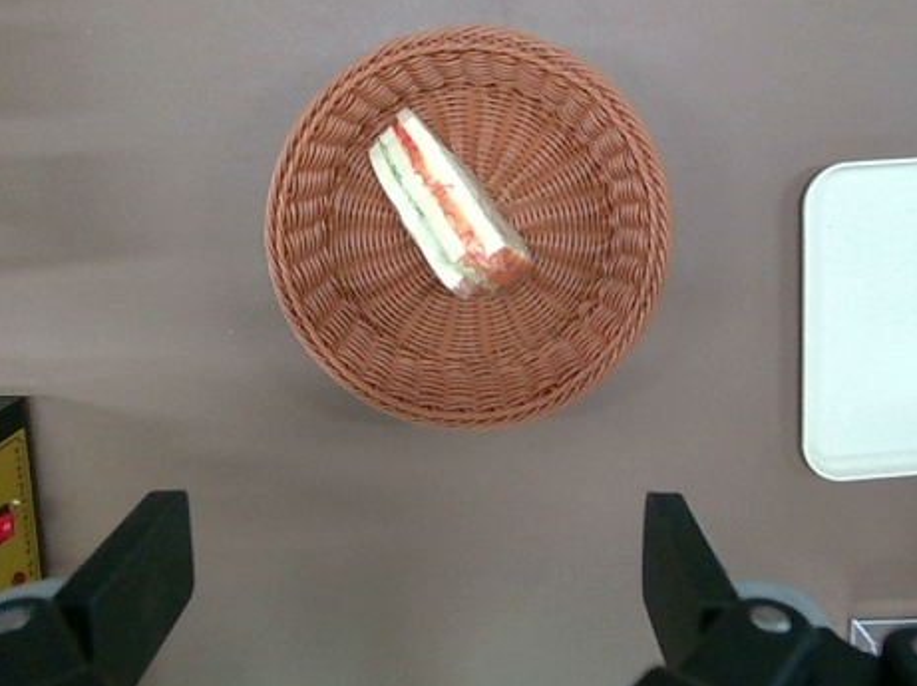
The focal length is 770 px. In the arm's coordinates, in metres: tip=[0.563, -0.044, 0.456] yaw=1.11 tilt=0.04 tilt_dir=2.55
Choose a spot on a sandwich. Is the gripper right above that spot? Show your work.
Sandwich: pixel (446, 203)
Going straight down, the gripper lands at: (457, 268)
Gap right in the image ≈ -0.007 m
Gap up in the image ≈ 0.041 m
Image right, in the arm's axes = (cos(yaw), sin(yaw)) = (cos(1.11), sin(1.11)) = (0.445, 0.896)
Image up, in the arm's axes = (-sin(yaw), cos(yaw)) = (-0.896, 0.445)
Move = gap right × image right + gap up × image up = -0.007 × (0.445, 0.896) + 0.041 × (-0.896, 0.445) = (-0.040, 0.012) m
New position = tip + move = (0.563, -0.044) + (-0.040, 0.012) = (0.523, -0.032) m
Length of the move = √((-0.040)² + 0.012²) = 0.042 m
Lined up (within 0.02 m)? 0.042 ≥ 0.02, so no
